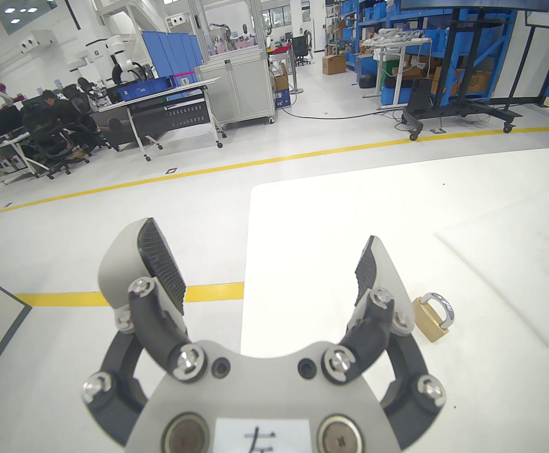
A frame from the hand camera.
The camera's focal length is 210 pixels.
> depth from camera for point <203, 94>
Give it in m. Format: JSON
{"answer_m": 2.437}
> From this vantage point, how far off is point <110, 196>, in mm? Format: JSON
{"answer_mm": 2294}
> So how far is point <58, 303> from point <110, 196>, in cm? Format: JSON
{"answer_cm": 136.6}
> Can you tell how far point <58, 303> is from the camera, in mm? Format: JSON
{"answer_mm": 1317}
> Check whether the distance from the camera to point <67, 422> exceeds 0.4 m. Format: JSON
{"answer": true}
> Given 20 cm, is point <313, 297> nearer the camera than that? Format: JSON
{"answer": false}
